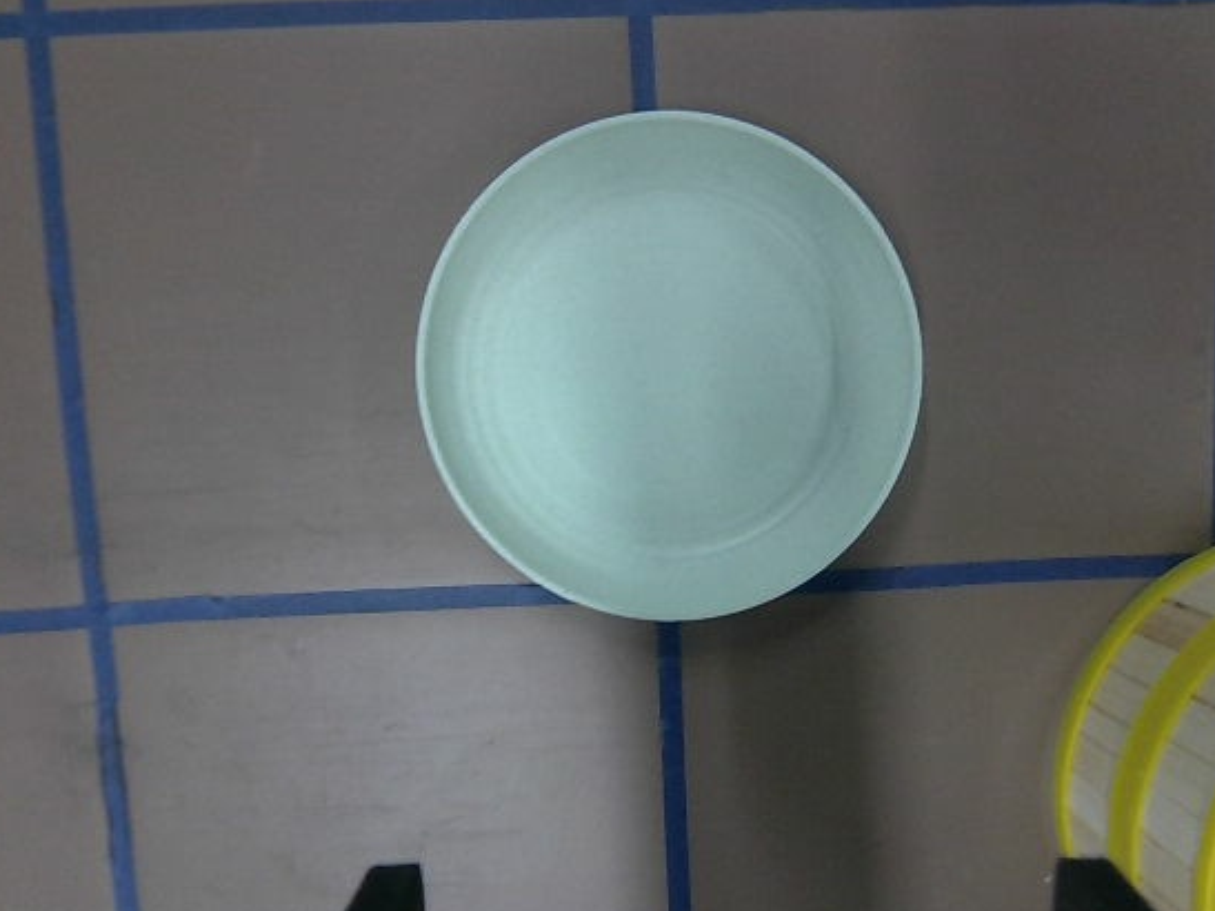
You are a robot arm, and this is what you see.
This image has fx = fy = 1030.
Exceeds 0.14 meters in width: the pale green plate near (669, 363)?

Yes

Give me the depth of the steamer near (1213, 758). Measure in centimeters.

About 35.0 centimeters

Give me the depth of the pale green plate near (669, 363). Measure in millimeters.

About 428 millimeters

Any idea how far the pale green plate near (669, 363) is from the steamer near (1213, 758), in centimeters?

About 24.8 centimeters

